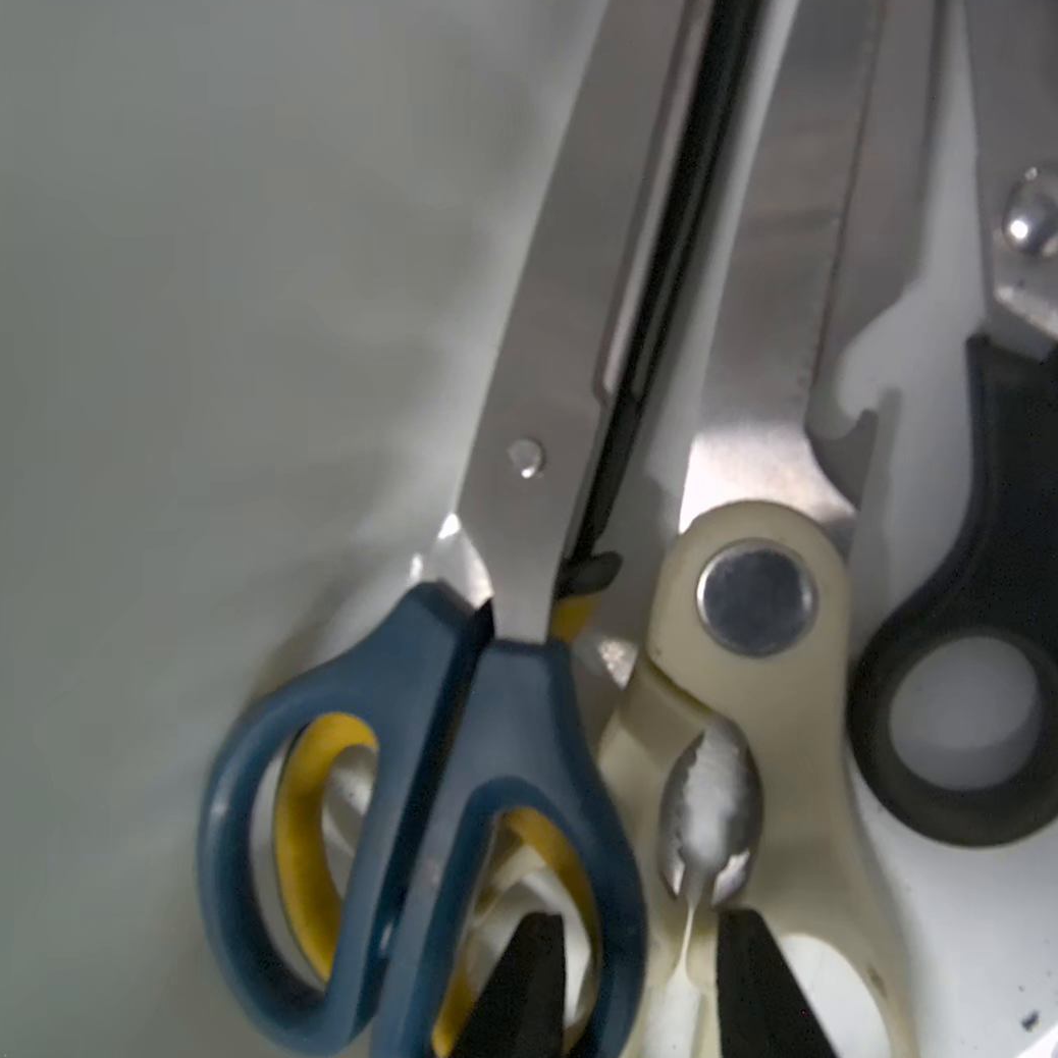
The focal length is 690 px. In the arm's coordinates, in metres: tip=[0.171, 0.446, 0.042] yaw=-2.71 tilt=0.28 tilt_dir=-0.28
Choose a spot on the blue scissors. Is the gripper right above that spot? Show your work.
Blue scissors: at (455, 684)
Where the gripper would land: (639, 975)
Gap right in the picture ≈ -0.026 m
Gap up in the picture ≈ 0.036 m
Picture right, in the arm's axes = (cos(yaw), sin(yaw)) = (cos(-2.71), sin(-2.71)) = (-0.908, -0.418)
Picture up, in the arm's axes = (-sin(yaw), cos(yaw)) = (0.418, -0.908)
Move = gap right × picture right + gap up × picture up = -0.026 × (-0.908, -0.418) + 0.036 × (0.418, -0.908) = (0.039, -0.022) m
New position = tip + move = (0.171, 0.446) + (0.039, -0.022) = (0.210, 0.424) m
Distance to move = √(0.039² + (-0.022)²) = 0.045 m
Lined up (within 0.02 m)? 0.045 ≥ 0.02, so no
